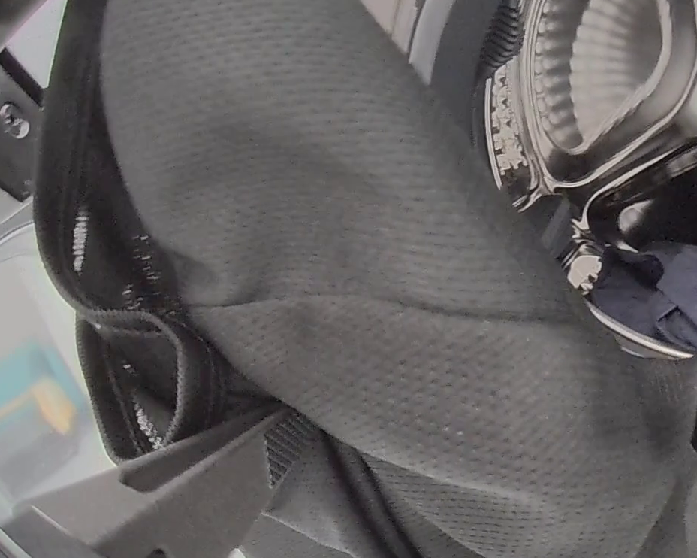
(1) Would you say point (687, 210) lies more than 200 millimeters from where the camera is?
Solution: Yes.
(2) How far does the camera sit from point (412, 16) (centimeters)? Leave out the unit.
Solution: 16.2
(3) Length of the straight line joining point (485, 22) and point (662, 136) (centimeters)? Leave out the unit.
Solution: 28.6
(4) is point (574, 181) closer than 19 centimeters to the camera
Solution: No.
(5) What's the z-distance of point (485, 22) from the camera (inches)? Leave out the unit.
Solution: 6.4
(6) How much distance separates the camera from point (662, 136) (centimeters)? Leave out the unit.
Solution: 29.4
